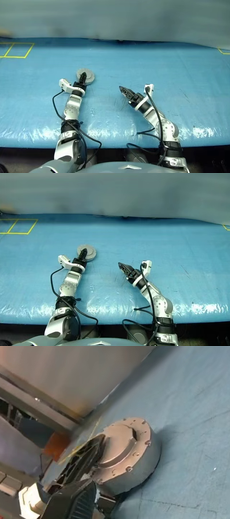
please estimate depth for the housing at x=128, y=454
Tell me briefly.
Approximately 0.293 metres.

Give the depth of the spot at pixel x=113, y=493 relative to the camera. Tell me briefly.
0.305 metres from the camera.

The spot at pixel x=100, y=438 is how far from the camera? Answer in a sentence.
It's roughly 0.322 metres from the lens.

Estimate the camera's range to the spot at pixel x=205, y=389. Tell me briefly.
Somewhere near 0.296 metres.

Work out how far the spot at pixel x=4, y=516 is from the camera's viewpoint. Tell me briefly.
0.728 metres, roughly.

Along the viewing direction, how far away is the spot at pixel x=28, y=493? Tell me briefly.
Approximately 0.325 metres.

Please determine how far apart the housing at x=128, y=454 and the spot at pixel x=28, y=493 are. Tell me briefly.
Roughly 0.134 metres.

